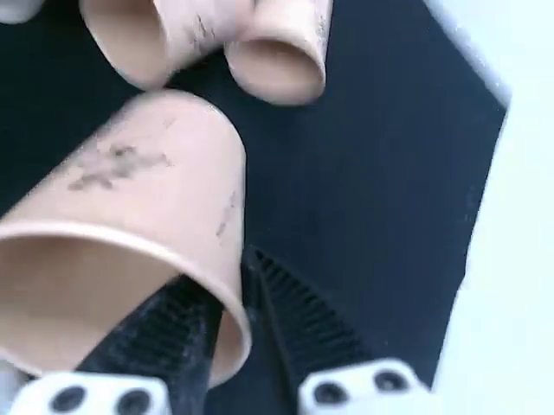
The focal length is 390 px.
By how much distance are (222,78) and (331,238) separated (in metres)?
0.18

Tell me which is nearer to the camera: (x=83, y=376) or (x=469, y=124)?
(x=83, y=376)

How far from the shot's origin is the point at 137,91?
0.27 meters

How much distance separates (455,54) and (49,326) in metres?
0.54

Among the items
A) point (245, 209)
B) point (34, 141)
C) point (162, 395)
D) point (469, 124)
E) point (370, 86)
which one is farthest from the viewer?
point (469, 124)

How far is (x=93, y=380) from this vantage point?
7.4 cm

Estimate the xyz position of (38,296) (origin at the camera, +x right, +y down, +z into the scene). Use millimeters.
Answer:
(-83, 33, 140)

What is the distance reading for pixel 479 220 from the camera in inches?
21.62

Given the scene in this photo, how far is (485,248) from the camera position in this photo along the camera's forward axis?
0.56 metres

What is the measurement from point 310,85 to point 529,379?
23.08 inches

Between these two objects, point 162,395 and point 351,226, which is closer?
point 162,395

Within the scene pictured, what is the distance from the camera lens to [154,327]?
0.10m

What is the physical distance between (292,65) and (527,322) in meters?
0.55

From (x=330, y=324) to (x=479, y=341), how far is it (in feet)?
1.83

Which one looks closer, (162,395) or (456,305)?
(162,395)

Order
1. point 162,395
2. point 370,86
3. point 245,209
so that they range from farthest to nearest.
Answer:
1. point 370,86
2. point 245,209
3. point 162,395

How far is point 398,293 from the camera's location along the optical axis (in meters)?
0.45

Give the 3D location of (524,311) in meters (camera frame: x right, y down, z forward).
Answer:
(0.379, 0.164, 0.593)

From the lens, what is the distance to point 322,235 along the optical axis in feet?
1.25

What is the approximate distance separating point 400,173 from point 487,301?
264mm

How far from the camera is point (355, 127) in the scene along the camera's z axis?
405mm

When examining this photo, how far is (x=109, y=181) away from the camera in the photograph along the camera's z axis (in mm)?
108

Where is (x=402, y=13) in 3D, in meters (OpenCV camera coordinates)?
(0.148, -0.216, 0.448)
